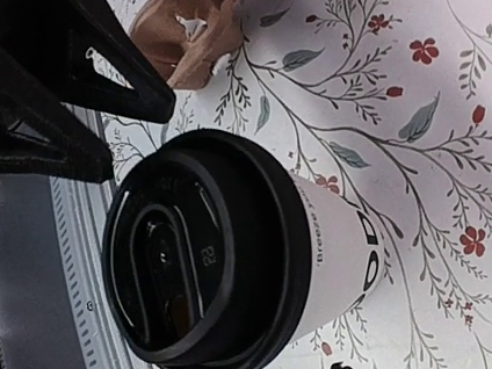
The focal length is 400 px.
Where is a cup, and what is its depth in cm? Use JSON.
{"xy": [231, 257], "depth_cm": 10.1}
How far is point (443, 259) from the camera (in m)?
0.174
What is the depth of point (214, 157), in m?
0.118
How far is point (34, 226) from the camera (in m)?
0.506
